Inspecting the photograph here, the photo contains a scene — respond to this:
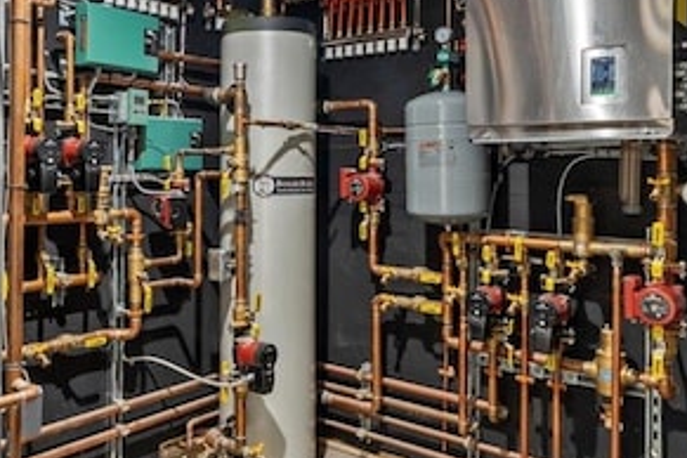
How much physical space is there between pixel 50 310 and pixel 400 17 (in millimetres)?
1997

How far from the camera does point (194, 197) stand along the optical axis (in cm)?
302

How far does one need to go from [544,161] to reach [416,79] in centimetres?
71

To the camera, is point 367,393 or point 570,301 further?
point 367,393

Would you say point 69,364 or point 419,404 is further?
point 419,404

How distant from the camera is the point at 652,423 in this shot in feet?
8.66

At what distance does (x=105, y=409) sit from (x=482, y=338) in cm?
152

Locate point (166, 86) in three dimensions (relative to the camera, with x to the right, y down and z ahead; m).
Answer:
(-0.78, -0.62, 2.82)

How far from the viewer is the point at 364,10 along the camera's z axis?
3208 mm

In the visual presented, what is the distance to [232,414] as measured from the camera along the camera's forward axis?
2919mm

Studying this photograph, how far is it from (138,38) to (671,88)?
1.90 meters

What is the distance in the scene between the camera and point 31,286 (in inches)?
91.4

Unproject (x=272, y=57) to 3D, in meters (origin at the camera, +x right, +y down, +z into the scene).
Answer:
(-0.31, -0.73, 2.81)

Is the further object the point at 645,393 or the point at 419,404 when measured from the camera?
the point at 419,404

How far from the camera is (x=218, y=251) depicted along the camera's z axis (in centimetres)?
300

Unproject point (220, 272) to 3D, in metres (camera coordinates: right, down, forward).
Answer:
(-0.55, 0.19, 2.92)

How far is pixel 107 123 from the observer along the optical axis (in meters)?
2.59

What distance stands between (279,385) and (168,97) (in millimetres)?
1363

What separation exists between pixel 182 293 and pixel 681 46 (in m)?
2.19

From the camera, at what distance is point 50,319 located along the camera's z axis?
2.51 meters

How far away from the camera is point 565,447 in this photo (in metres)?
2.80
